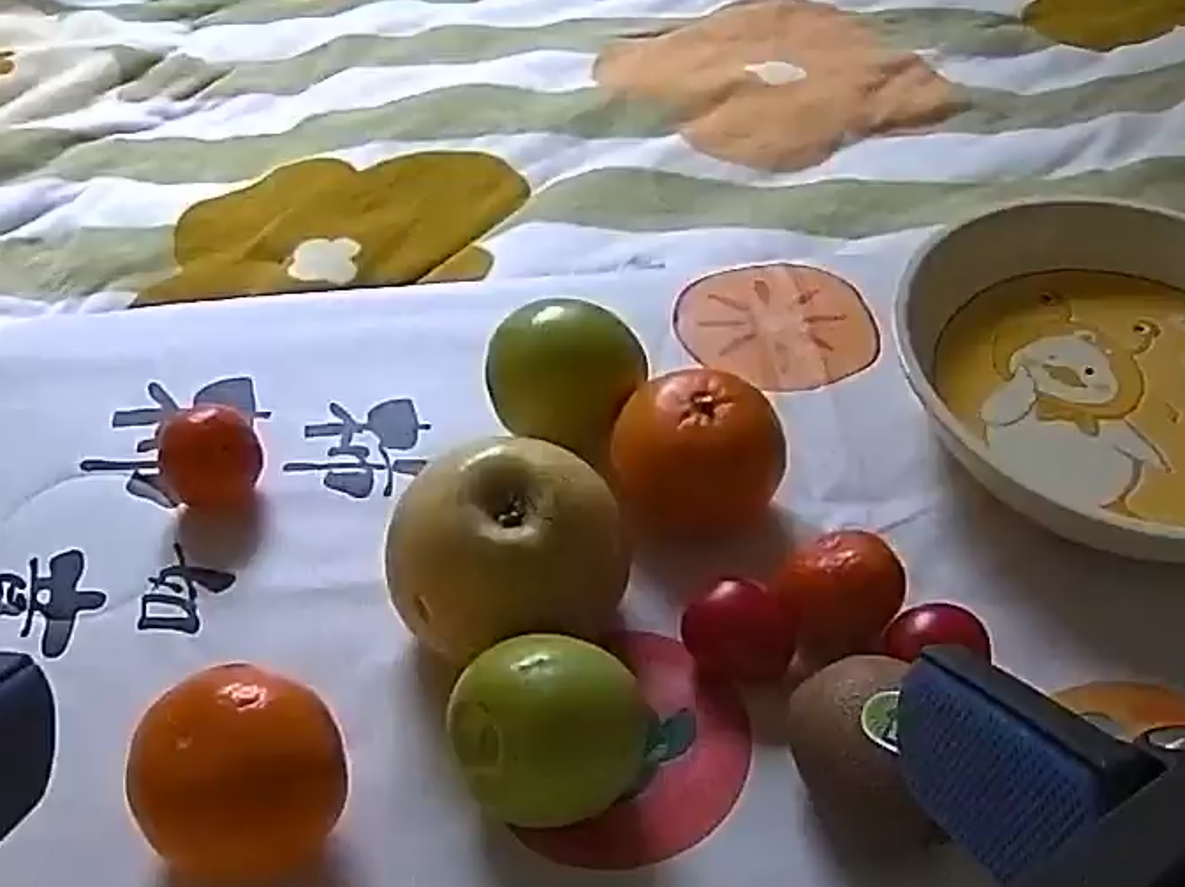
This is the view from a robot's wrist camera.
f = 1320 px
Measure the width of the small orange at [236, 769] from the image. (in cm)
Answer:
5.9 centimeters
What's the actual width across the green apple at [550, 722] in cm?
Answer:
5.3 centimeters
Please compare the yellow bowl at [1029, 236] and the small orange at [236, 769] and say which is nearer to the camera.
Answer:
the small orange
